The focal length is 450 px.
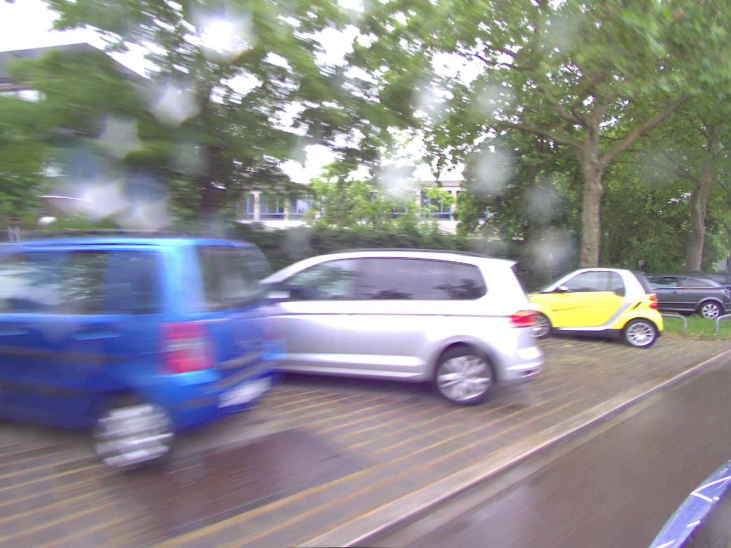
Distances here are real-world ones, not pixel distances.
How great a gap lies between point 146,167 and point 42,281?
16.7 ft

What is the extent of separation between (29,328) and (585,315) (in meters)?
9.92

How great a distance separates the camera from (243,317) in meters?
3.60

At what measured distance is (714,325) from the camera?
38.2 ft

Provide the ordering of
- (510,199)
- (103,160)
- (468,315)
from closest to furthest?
(468,315) < (103,160) < (510,199)

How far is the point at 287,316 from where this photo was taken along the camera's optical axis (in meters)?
5.23

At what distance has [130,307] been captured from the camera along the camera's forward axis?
307 centimetres

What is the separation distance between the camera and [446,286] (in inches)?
198

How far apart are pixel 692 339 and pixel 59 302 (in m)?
11.5

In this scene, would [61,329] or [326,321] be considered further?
[326,321]

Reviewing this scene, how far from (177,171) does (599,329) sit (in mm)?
8702

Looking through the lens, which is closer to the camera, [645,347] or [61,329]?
[61,329]

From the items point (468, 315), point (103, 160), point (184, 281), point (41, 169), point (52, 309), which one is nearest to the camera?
point (184, 281)

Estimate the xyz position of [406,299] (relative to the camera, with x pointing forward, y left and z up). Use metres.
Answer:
(5.02, -0.45, -0.27)

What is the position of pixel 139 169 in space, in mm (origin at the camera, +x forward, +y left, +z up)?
(7559, 3870, 1719)

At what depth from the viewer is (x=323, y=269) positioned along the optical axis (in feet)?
21.6

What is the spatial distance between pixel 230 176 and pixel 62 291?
616 cm

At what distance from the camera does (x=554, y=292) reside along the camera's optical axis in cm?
963

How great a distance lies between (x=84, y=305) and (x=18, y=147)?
4661mm

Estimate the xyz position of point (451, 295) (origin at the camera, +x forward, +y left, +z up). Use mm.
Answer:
(5041, -939, -223)

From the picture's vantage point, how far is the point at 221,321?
3.32m

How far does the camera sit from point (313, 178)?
96.3ft
